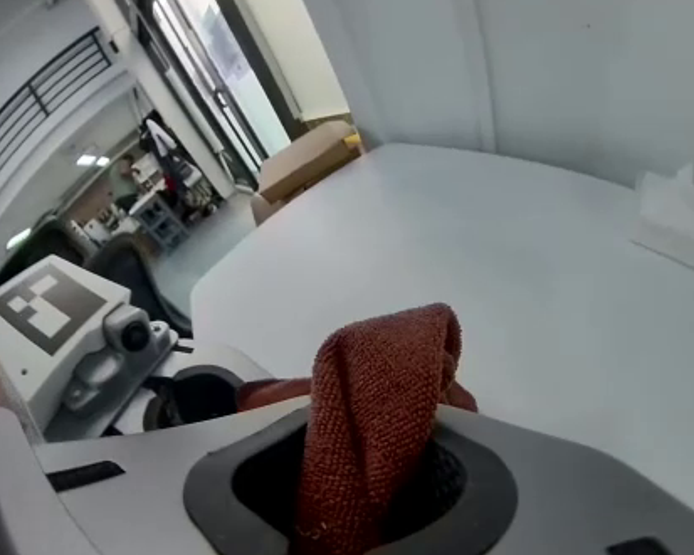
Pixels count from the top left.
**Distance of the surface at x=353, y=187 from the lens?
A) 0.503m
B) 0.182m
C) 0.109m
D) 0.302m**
A) 0.503m

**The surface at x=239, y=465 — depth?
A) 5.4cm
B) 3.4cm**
A) 5.4cm

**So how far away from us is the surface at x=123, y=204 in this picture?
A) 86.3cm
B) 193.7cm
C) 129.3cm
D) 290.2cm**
D) 290.2cm

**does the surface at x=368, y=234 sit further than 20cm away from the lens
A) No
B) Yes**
B) Yes

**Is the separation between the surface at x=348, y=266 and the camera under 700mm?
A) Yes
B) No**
A) Yes

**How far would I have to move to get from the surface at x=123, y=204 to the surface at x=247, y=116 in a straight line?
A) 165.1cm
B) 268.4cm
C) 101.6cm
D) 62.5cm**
B) 268.4cm

